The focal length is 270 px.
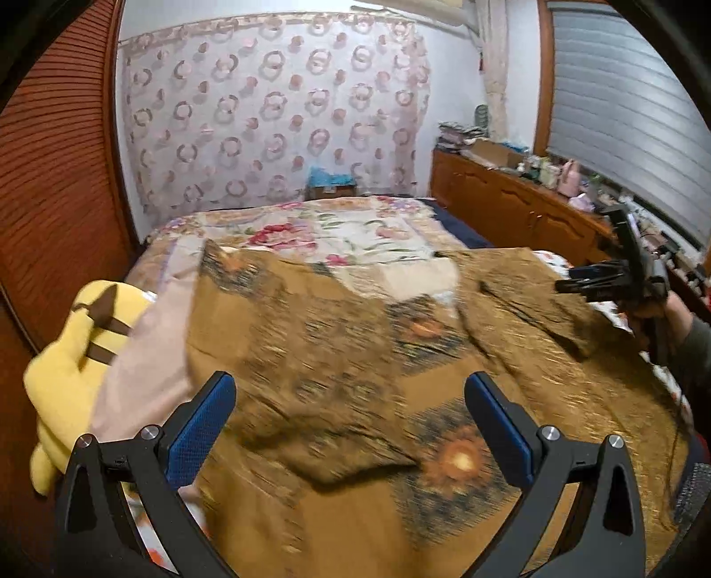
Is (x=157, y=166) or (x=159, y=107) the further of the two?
(x=157, y=166)

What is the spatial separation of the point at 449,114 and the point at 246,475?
2.501 m

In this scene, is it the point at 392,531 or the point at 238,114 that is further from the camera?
the point at 238,114

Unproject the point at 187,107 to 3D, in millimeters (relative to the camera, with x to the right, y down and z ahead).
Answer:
(-1087, -1282, 1270)

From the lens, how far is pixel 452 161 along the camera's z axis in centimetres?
181.7

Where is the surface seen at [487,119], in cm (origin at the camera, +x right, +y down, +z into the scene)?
(112.5, -145.1, 166.6)

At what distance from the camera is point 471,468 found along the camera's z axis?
0.157 meters

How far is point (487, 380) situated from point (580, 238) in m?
1.442

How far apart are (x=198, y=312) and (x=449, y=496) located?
0.753 ft

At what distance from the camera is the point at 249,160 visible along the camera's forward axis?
65.89 inches

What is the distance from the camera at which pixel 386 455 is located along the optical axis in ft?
0.528

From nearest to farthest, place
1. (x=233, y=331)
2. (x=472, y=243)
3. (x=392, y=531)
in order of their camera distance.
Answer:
(x=392, y=531) → (x=233, y=331) → (x=472, y=243)

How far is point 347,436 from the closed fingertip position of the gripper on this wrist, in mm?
72

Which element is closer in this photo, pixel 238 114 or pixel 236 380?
pixel 236 380

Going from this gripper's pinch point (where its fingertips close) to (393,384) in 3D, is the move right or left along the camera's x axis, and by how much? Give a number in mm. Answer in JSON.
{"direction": "right", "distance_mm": 38}

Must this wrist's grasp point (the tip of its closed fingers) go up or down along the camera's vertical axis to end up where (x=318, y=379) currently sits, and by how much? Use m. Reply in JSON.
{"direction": "down", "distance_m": 0.028}

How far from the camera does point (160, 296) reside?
0.251 meters

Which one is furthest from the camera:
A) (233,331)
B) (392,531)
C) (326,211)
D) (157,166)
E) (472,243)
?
(157,166)

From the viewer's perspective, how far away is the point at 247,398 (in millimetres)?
161

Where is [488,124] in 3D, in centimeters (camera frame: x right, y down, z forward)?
(111.2, -138.2, 164.8)

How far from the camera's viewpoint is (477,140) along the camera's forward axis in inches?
61.17

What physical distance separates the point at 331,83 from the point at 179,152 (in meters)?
1.168

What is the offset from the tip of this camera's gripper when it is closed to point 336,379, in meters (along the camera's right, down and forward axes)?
(-0.009, 0.029, 0.079)

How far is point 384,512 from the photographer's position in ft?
0.448

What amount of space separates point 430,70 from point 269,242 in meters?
1.911

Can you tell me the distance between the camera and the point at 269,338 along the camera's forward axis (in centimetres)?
21.7

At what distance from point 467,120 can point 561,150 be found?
0.914m
